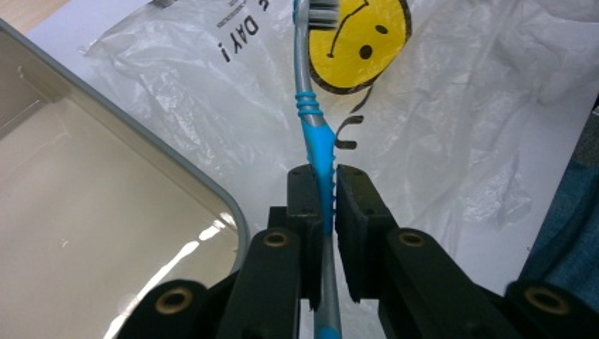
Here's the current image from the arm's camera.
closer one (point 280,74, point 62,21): Point 280,74
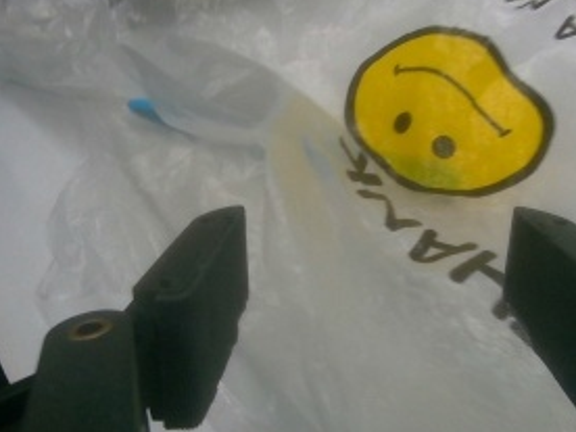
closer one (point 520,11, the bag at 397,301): The bag at 397,301
